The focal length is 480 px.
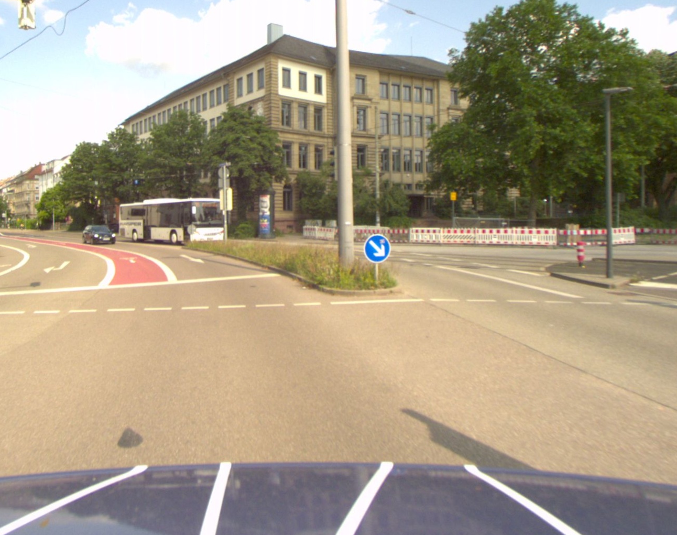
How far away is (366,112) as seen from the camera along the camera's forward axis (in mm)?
56655

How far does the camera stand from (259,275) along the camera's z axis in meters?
15.4

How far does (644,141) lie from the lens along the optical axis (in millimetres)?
42001

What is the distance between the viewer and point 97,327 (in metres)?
7.43

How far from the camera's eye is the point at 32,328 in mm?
7259

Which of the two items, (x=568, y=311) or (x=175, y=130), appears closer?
(x=568, y=311)

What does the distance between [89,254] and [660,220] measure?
53.0 m

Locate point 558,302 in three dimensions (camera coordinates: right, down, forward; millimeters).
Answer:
(4381, 674, 11546)

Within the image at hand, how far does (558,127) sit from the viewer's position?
1617 inches

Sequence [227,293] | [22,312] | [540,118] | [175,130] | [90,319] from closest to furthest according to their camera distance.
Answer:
[90,319]
[22,312]
[227,293]
[540,118]
[175,130]

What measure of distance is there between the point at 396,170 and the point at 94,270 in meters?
48.4

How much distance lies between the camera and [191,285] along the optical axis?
1254cm

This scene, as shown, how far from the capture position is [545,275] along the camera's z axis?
54.9 ft

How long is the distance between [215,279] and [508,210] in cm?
5832

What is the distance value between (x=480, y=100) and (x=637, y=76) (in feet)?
37.4

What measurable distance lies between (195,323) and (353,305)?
3379 mm

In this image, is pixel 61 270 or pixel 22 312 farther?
pixel 61 270

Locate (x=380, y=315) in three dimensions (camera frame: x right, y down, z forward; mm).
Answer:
(623, 837, 9144)

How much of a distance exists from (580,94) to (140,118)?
5980cm

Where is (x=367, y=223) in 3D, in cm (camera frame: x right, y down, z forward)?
(214, -415, 4606)

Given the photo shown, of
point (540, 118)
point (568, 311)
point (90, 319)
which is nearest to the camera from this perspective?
point (90, 319)

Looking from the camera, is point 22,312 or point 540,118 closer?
point 22,312

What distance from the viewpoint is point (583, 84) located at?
144 feet
